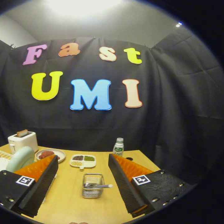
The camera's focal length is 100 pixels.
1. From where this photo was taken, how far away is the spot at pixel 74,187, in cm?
29.1 cm
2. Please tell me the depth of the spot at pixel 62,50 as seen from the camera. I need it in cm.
81.7 cm
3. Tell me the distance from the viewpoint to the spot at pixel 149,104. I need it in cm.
95.5 cm
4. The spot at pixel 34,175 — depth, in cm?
6.1 cm
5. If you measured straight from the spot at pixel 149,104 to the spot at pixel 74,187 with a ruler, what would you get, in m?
0.942 m
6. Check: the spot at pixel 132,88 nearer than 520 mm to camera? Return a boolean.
False
